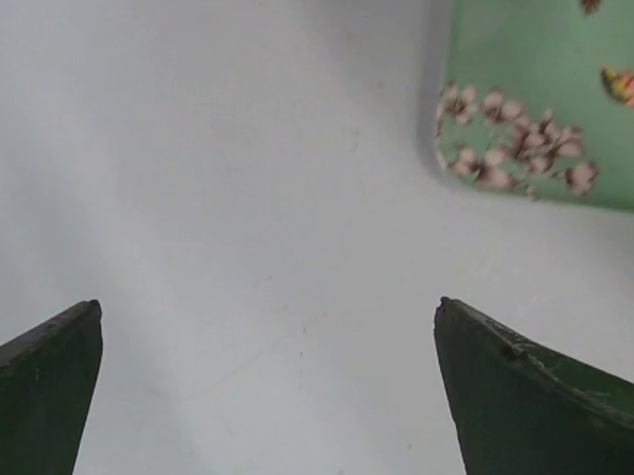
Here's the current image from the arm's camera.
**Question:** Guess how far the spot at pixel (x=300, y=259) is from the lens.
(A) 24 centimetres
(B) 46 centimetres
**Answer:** (B)

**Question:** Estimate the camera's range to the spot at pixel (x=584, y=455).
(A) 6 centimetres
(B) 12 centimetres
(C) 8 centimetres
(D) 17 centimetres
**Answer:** (C)

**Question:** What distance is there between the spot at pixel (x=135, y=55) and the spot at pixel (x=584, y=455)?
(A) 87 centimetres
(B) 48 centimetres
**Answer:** (B)

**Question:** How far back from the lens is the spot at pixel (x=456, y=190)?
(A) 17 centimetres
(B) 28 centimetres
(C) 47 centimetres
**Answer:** (C)

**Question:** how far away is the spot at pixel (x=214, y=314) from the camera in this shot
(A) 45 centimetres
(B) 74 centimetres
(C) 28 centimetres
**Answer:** (A)

